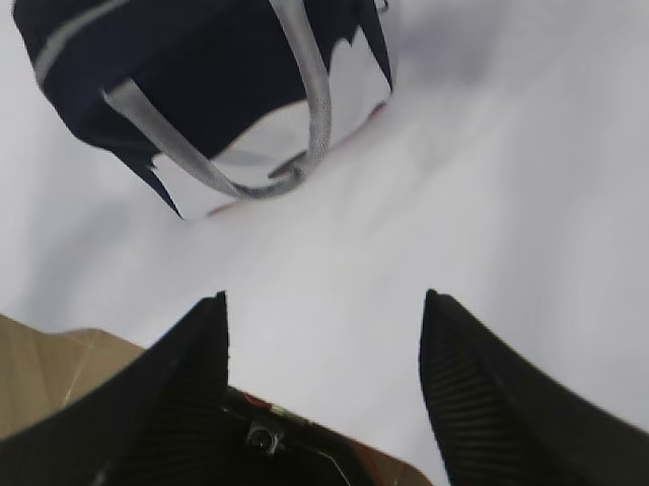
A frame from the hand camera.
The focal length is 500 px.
spatial distance the spot at [109, 18] to the spot at [588, 304] (cm):
41
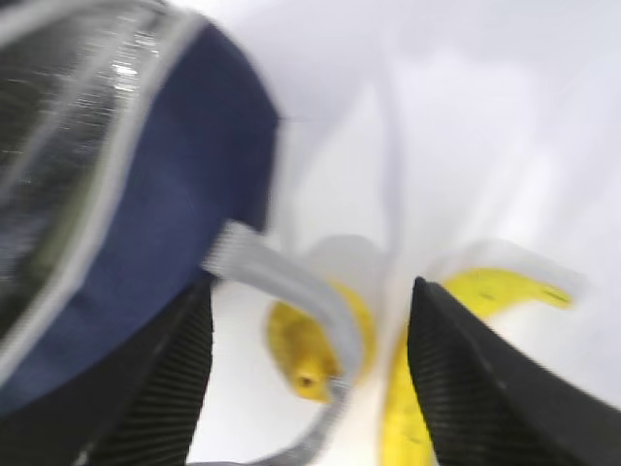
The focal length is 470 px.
spatial distance the spot at [316, 48] to the spot at [485, 250] (cm):
24
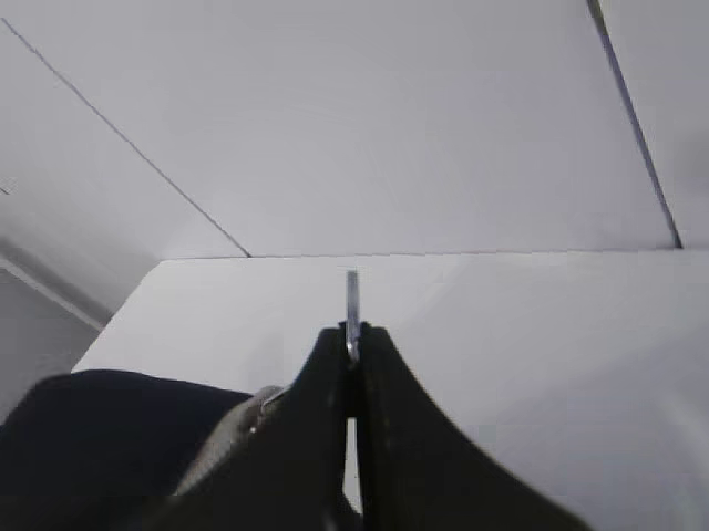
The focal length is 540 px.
spatial distance the spot at [550, 102] to the spot at [638, 506] (cm):
19
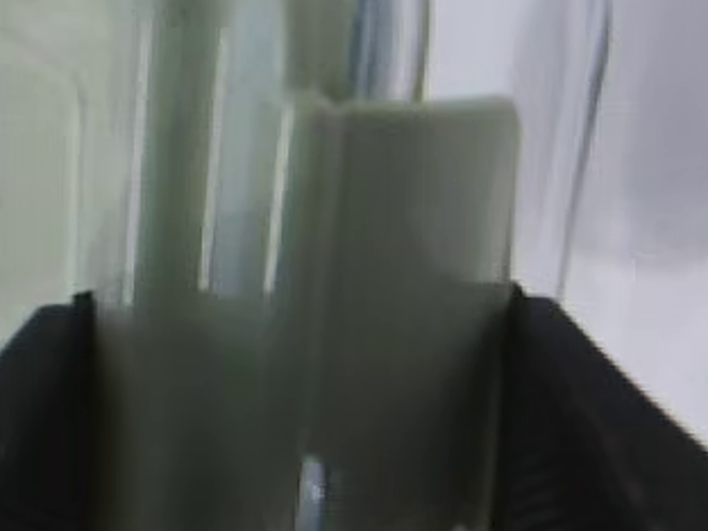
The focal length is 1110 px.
spatial distance the spot at [318, 130] to the spot at [196, 291] (cm):
2
